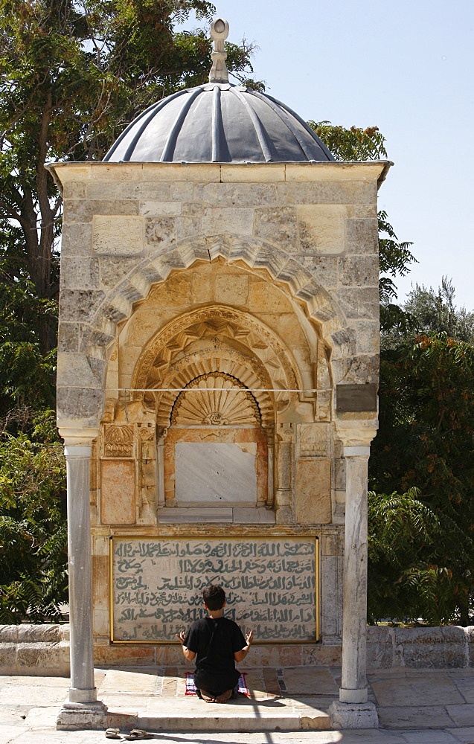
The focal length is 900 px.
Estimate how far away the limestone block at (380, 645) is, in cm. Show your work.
Edges: (380, 625), (379, 669)
Actual size ≈ 34.4 cm
Size in the image = sqrt((380 - 379)^2 + (669 - 625)^2) = 44 px
Depth = focal length * actual size / size in the image = 900 * 34.4 / 44 = 703.6 cm
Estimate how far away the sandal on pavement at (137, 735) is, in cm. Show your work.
Edges: (124, 737), (153, 734)
Actual size ≈ 18.4 cm
Size in the image = sqrt((153 - 124)^2 + (737 - 734)^2) = 29 px
Depth = focal length * actual size / size in the image = 900 * 18.4 / 29 = 571.0 cm
